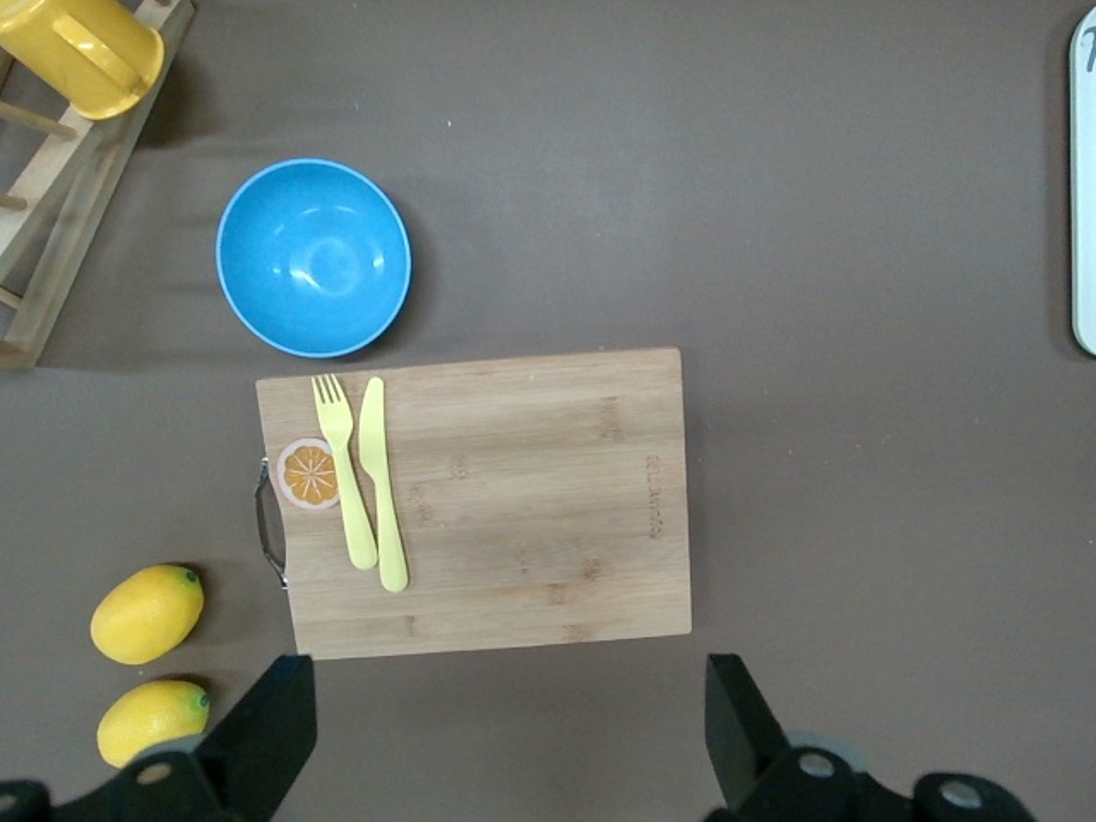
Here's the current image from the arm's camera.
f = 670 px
1. Which side of the image centre has room free of the orange at pixel (305, 463), left or right?
right
2. Someone directly behind the camera, looking where it looks, wants to face the orange at pixel (305, 463). Should they turn right or left?
left
